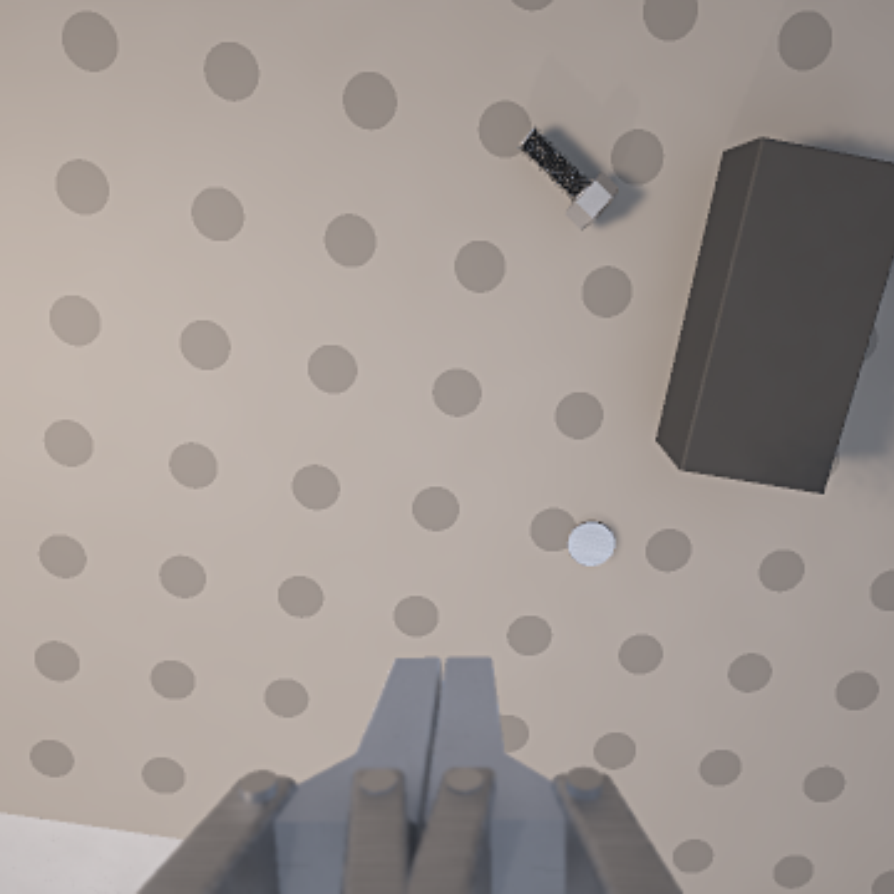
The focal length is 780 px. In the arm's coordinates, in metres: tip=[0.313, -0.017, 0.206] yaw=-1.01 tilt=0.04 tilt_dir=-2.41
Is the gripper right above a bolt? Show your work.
Bolt: pixel (569, 180)
Going straight down, the gripper lands at: (469, 454)
Gap right in the image ≈ 0.035 m
Gap up in the image ≈ 0.095 m
Image right, in the arm's axes = (cos(yaw), sin(yaw)) = (cos(-1.01), sin(-1.01)) = (0.532, -0.847)
Image up, in the arm's axes = (-sin(yaw), cos(yaw)) = (0.847, 0.532)
Move = gap right × image right + gap up × image up = 0.035 × (0.532, -0.847) + 0.095 × (0.847, 0.532) = (0.099, 0.021) m
Target = tip + move = (0.313, -0.017) + (0.099, 0.021) = (0.412, 0.004) m
Distance to move = √(0.099² + 0.021²) = 0.101 m
Lined up (within 0.02 m)? 0.101 ≥ 0.02, so no
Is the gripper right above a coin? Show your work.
Coin: pixel (592, 542)
Going straight down, the gripper lands at: (469, 454)
Gap right in the image ≈ 0.047 m
Gap up in the image ≈ -0.034 m
Image right, in the arm's axes = (cos(yaw), sin(yaw)) = (cos(-1.01), sin(-1.01)) = (0.532, -0.847)
Image up, in the arm's axes = (-sin(yaw), cos(yaw)) = (0.847, 0.532)
Move = gap right × image right + gap up × image up = 0.047 × (0.532, -0.847) + (-0.034) × (0.847, 0.532) = (-0.004, -0.058) m
Target = tip + move = (0.313, -0.017) + (-0.004, -0.058) = (0.309, -0.075) m
Distance to move = √((-0.004)² + (-0.058)²) = 0.058 m
Lined up (within 0.02 m)? 0.058 ≥ 0.02, so no
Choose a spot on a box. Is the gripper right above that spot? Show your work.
Box: pixel (781, 311)
Going straight down, the gripper lands at: (469, 454)
Gap right in the image ≈ 0.096 m
Gap up in the image ≈ 0.055 m
Image right, in the arm's axes = (cos(yaw), sin(yaw)) = (cos(-1.01), sin(-1.01)) = (0.532, -0.847)
Image up, in the arm's axes = (-sin(yaw), cos(yaw)) = (0.847, 0.532)
Move = gap right × image right + gap up × image up = 0.096 × (0.532, -0.847) + 0.055 × (0.847, 0.532) = (0.098, -0.052) m
Target = tip + move = (0.313, -0.017) + (0.098, -0.052) = (0.411, -0.069) m
Distance to move = √(0.098² + (-0.052)²) = 0.111 m
Lined up (within 0.02 m)? 0.111 ≥ 0.02, so no
